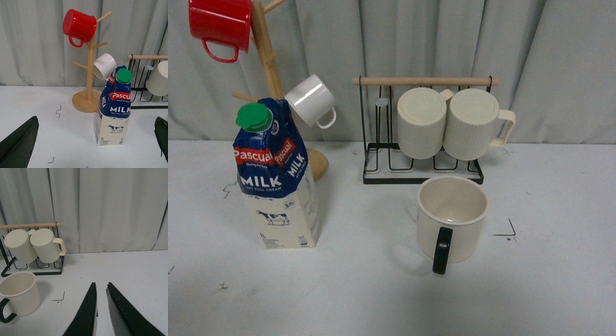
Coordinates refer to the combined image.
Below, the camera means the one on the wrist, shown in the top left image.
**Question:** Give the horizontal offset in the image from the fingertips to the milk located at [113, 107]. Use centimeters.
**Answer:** 6.2 centimeters to the right.

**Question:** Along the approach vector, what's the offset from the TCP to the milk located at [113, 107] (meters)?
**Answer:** 0.167 meters.

